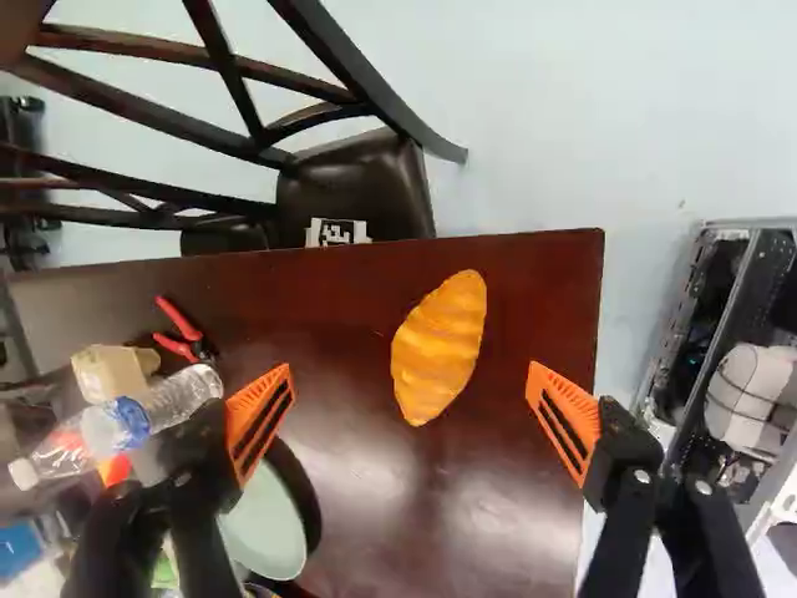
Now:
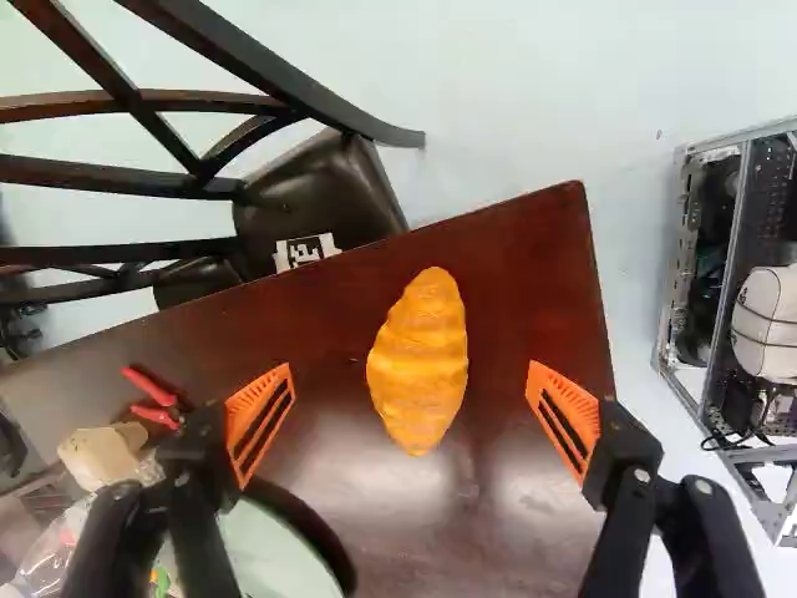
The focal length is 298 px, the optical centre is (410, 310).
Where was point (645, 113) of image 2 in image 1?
[673, 182]
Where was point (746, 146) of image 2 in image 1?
[756, 233]
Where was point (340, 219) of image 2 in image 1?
[376, 211]
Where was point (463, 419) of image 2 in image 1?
[460, 403]
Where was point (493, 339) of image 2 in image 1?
[502, 340]
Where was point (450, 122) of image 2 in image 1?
[494, 146]
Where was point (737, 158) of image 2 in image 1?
[746, 242]
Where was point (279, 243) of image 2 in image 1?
[314, 220]
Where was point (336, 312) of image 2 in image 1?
[374, 289]
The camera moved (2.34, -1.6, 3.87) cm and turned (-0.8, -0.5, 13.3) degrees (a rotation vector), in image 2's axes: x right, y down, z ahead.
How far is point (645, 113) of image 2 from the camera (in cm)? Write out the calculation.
In image 1: (673, 182)
Lens distortion: small
With the camera's turn undone = (673, 182) rotated by (0.8, 0.5, -13.3) degrees = (642, 118)
Disparity in y = 118 - 113 = 5 px, too small to triangulate
Depth by eye ≈ 63.8 cm
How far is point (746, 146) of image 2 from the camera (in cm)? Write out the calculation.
In image 1: (756, 233)
Lens distortion: too large to triangulate
Depth by eye ≈ 42.3 cm
